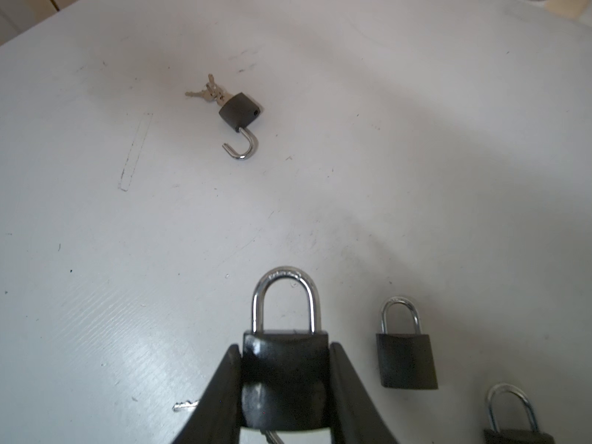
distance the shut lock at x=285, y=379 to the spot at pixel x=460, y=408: 0.15 m
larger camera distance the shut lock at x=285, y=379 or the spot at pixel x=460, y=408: the spot at pixel x=460, y=408
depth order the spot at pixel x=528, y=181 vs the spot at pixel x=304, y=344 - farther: the spot at pixel x=528, y=181
